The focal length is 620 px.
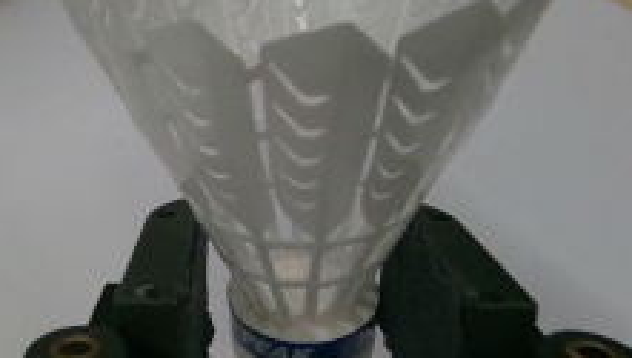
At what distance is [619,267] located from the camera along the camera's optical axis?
25.5cm

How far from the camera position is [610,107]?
0.984 feet

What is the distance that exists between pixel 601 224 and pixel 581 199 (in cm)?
1.3

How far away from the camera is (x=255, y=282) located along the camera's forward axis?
8.2cm

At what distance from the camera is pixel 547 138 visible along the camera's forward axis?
288 mm

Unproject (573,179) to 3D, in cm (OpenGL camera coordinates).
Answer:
(10.6, 0.0, -27.7)

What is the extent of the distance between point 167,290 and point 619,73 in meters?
0.292

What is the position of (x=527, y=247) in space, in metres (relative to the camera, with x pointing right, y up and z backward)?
(0.082, -0.027, -0.257)

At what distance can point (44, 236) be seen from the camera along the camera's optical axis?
24.3cm

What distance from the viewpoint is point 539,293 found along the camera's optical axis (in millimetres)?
247

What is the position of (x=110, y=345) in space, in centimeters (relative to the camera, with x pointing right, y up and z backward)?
(-2.3, -1.9, -6.7)

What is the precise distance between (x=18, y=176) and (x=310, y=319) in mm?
215

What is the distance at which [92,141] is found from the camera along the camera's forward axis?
270mm

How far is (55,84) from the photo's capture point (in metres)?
0.286

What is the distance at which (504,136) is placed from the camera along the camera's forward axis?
0.287 meters

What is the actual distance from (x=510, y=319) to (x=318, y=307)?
2.5 centimetres

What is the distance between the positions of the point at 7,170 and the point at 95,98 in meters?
0.053
